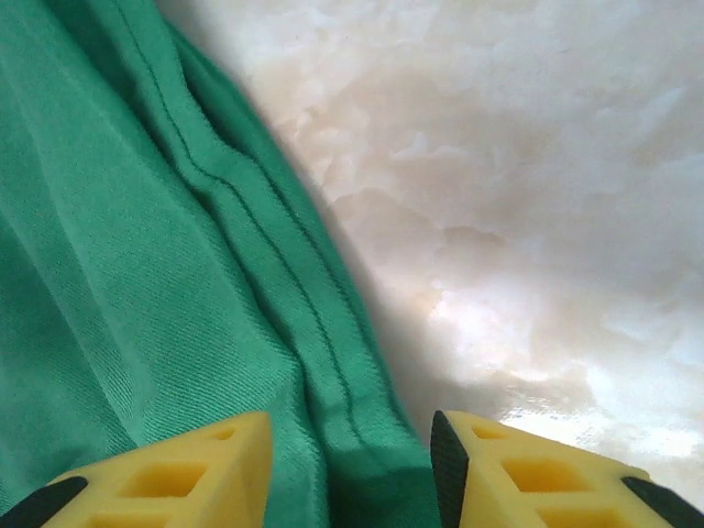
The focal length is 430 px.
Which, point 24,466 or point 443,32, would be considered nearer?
point 443,32

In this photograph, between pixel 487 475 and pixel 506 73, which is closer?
pixel 487 475

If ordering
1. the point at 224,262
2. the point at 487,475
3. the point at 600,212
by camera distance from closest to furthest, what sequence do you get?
1. the point at 487,475
2. the point at 600,212
3. the point at 224,262

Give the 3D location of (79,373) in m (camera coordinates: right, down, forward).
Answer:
(-0.115, 0.044, 0.181)

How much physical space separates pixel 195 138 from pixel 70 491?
12.8cm

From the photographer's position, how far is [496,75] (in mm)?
129

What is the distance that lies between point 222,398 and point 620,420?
0.440 feet

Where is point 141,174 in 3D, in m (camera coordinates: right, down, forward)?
(-0.078, -0.035, 0.159)

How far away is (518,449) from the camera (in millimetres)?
72

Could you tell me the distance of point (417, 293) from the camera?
0.482ft

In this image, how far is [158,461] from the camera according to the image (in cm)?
6.9

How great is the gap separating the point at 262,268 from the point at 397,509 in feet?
0.331

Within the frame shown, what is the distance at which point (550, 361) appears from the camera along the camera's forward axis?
0.135 m

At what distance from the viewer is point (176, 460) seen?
6.9 cm

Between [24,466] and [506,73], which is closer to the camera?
[506,73]

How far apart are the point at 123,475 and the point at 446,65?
13.3 centimetres

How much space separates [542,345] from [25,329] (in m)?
0.203

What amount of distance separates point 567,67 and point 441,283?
73 millimetres

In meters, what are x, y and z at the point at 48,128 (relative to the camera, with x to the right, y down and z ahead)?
(-0.118, -0.055, 0.166)

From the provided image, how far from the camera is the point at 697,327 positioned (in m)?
0.121

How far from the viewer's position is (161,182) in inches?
6.22

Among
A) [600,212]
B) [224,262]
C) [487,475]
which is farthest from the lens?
[224,262]

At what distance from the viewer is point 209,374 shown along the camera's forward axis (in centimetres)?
16.1
